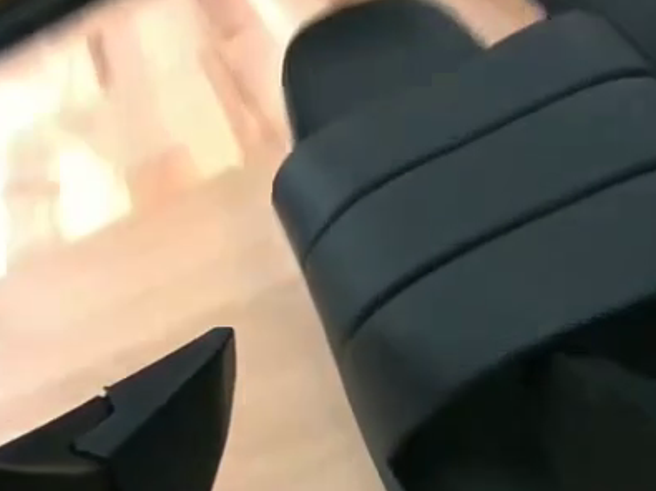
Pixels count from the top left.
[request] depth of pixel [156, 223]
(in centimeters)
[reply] ~24.5 cm
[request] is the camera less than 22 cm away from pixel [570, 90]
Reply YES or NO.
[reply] YES
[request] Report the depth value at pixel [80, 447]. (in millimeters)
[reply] ~60 mm
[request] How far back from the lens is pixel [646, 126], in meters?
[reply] ~0.116 m
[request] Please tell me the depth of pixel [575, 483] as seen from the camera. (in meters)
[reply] ~0.085 m
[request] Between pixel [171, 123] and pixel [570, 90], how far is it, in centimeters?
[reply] ~28.1 cm
